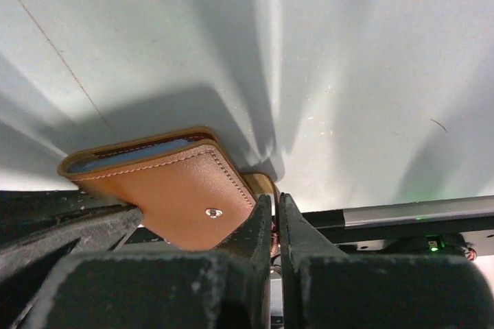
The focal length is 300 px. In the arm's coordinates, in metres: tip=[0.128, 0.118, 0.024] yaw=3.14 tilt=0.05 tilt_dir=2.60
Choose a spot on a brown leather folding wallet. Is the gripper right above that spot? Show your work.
Brown leather folding wallet: at (167, 173)
Where the gripper would land: (275, 171)
Error right in the image ≈ -0.047 m
Error up in the image ≈ 0.026 m
Image right, in the arm's axes = (cos(yaw), sin(yaw)) = (cos(3.14), sin(3.14)) = (-1.000, 0.002)
Image up, in the arm's axes = (-sin(yaw), cos(yaw)) = (-0.002, -1.000)
Move = error right × image right + error up × image up = -0.047 × (-1.000, 0.002) + 0.026 × (-0.002, -1.000) = (0.047, -0.026) m
New position = tip + move = (0.128, 0.118) + (0.047, -0.026) = (0.175, 0.092) m
Length of the move = √(0.047² + (-0.026)²) = 0.054 m
Lined up (within 0.02 m)? 0.054 ≥ 0.02, so no
